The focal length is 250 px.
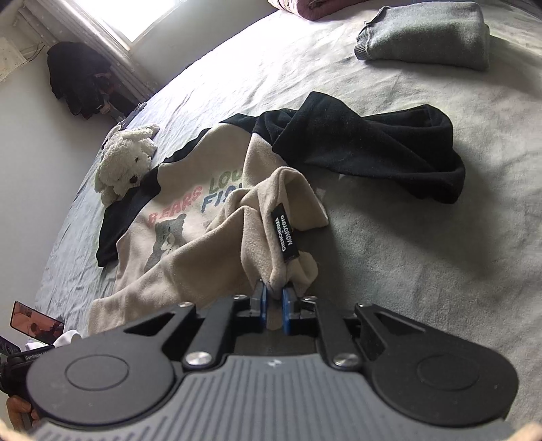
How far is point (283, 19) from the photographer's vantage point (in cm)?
75.9

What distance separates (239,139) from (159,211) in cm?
17.0

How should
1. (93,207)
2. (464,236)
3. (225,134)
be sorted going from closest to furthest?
(464,236) → (225,134) → (93,207)

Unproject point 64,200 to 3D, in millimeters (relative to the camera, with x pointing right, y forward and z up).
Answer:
(-1701, 1529, 203)

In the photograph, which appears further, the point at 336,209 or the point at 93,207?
the point at 93,207

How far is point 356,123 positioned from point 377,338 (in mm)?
178

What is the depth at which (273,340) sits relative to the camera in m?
0.173

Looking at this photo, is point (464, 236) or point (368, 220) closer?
point (464, 236)

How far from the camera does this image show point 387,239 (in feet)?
0.558

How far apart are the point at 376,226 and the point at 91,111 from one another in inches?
106.14

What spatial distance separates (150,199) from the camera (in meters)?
0.397

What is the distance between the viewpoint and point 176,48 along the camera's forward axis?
1.860 m

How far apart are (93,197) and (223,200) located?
808 millimetres

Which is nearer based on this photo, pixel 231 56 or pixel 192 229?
pixel 192 229

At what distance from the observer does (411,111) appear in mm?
196

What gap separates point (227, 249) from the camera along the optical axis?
18.1cm

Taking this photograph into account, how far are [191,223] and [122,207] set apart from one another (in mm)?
240

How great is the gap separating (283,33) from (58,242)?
1328 mm

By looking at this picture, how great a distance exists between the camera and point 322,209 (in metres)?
0.207

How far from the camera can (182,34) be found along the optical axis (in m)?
1.759

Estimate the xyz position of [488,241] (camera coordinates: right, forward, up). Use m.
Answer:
(0.147, 0.125, -0.011)

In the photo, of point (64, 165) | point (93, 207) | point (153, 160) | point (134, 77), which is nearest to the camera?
point (153, 160)

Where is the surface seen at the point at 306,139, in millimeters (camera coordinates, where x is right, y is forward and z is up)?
(31, 226, 80)
